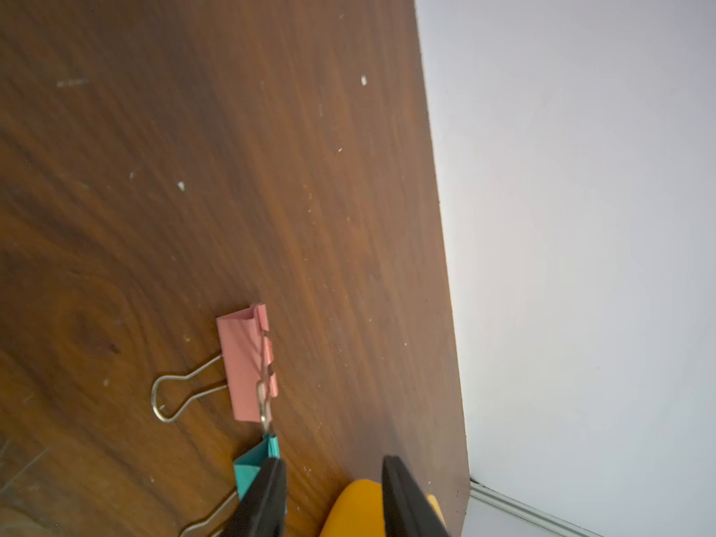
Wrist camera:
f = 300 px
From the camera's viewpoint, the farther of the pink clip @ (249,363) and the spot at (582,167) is the spot at (582,167).
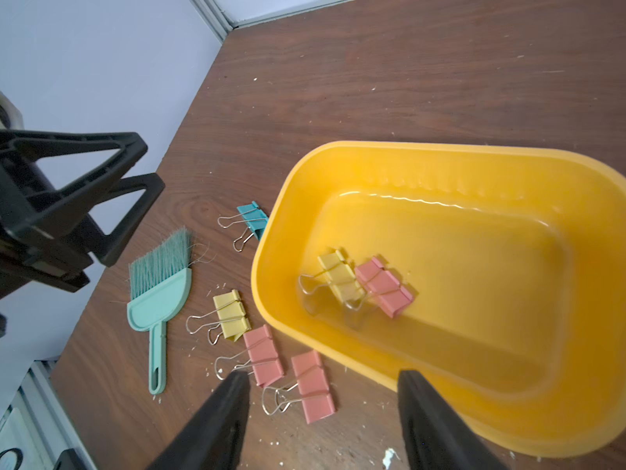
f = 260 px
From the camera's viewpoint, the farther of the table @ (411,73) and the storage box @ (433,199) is the table.
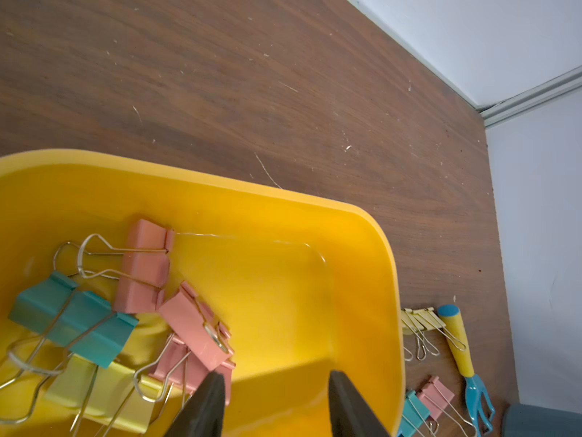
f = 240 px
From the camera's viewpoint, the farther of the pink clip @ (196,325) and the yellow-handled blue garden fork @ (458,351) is the yellow-handled blue garden fork.
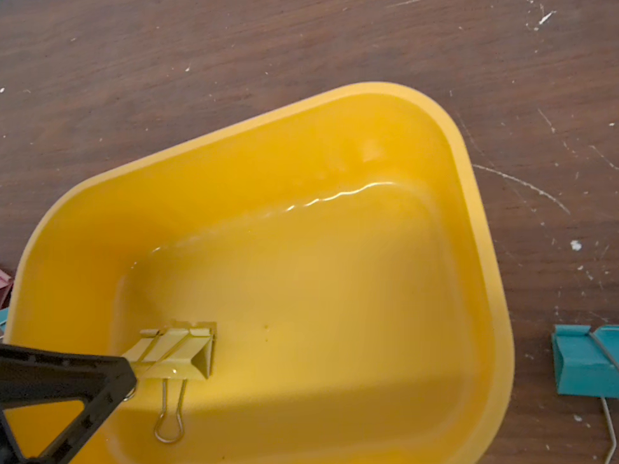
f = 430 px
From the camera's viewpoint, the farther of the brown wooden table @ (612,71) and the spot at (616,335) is the brown wooden table @ (612,71).
